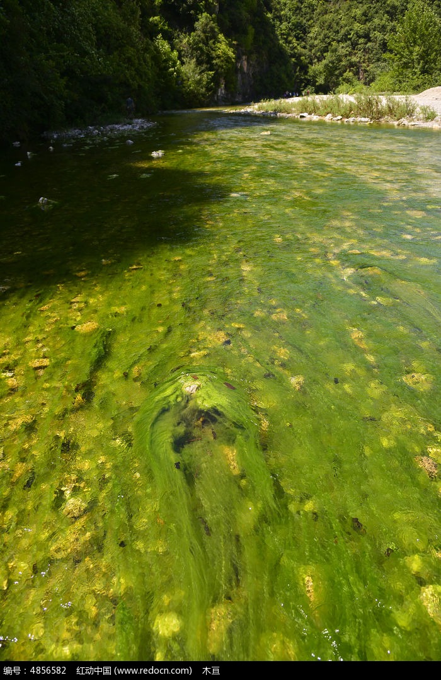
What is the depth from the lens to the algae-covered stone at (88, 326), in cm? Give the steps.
Edge pixels: (75, 330), (97, 323)
Physical span across the view ~ 20.1 cm
Span in the image = sqrt((97 - 75)**2 + (330 - 323)**2) = 23 px
Focal length ~ 350 px
Depth = focal length * physical span / span in the image = 350 * 20.1 / 23 = 305.9 cm
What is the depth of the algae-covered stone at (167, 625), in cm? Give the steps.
Edge pixels: (153, 625), (181, 625)
Physical span across the view ~ 10.5 cm
Span in the image = 181 - 153 = 28 px
Depth = focal length * physical span / span in the image = 350 * 10.5 / 28 = 131.2 cm
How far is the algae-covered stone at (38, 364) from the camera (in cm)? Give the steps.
Edge pixels: (29, 365), (49, 362)
Physical span across the view ~ 14.9 cm
Span in the image = sqrt((49 - 29)**2 + (365 - 362)**2) = 20 px
Depth = focal length * physical span / span in the image = 350 * 14.9 / 20 = 260.8 cm
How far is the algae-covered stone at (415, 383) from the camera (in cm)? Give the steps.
Edge pixels: (402, 378), (431, 385)
Physical span across the view ~ 19.7 cm
Span in the image = sqrt((431 - 402)**2 + (385 - 378)**2) = 30 px
Depth = focal length * physical span / span in the image = 350 * 19.7 / 30 = 229.8 cm
